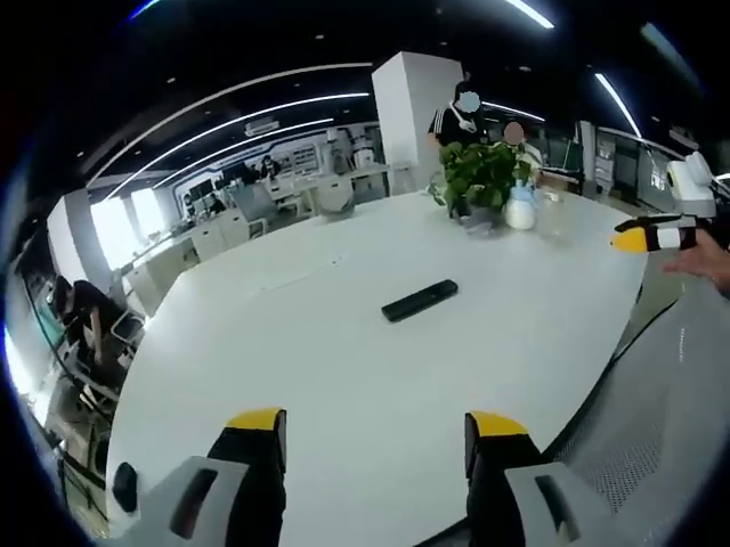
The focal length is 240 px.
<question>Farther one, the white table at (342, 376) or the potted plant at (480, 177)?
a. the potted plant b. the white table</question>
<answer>a</answer>
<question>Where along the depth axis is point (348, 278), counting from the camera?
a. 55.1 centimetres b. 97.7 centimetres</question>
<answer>a</answer>
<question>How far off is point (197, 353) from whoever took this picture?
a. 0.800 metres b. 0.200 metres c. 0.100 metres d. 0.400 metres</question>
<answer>d</answer>
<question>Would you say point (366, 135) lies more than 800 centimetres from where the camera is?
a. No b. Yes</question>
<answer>a</answer>
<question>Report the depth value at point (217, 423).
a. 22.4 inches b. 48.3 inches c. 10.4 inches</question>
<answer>c</answer>
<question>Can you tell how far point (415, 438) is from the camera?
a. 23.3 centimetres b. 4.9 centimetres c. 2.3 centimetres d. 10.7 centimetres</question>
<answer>a</answer>
